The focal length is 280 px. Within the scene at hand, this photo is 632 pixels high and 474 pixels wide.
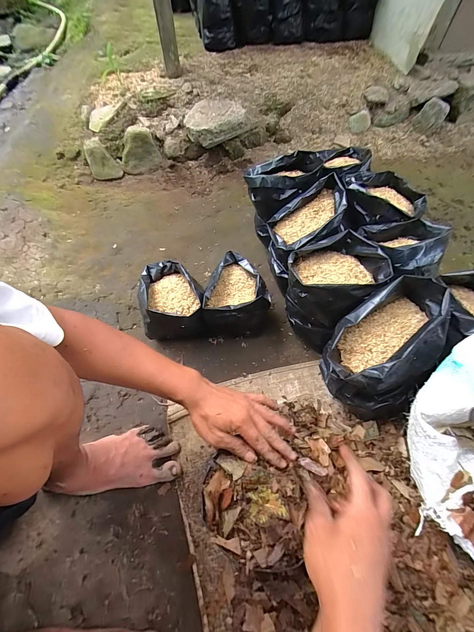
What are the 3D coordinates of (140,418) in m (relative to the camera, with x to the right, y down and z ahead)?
(-0.190, 0.200, 0.552)

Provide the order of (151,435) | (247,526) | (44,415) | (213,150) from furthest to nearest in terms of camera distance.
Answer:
(213,150)
(151,435)
(247,526)
(44,415)

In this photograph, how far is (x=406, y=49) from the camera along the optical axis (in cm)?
91.5

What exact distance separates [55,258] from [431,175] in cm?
111.5

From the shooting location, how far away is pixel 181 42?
1.048 m

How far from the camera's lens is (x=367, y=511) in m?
0.281

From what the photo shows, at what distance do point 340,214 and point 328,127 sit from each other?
60.7cm

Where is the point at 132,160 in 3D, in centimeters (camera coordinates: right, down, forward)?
(-33.4, -49.7, 87.7)

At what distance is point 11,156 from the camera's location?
0.858m

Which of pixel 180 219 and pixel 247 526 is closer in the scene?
pixel 247 526

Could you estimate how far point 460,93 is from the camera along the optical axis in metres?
0.901

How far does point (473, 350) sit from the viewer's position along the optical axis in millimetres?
346

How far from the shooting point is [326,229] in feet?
1.771

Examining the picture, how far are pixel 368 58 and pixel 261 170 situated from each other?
2.505ft

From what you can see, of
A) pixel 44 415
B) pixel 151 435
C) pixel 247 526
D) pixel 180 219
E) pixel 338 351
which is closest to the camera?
pixel 44 415

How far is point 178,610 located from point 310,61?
1463 millimetres

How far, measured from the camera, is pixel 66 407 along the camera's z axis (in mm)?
219

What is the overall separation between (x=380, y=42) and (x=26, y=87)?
133.4 cm

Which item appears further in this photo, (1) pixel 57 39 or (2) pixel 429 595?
(1) pixel 57 39

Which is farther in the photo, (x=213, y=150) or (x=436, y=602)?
(x=213, y=150)

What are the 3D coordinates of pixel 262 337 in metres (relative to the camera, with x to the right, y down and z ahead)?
(0.058, 0.049, 0.636)

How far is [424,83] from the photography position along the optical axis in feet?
2.968

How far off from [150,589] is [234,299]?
48.1 cm
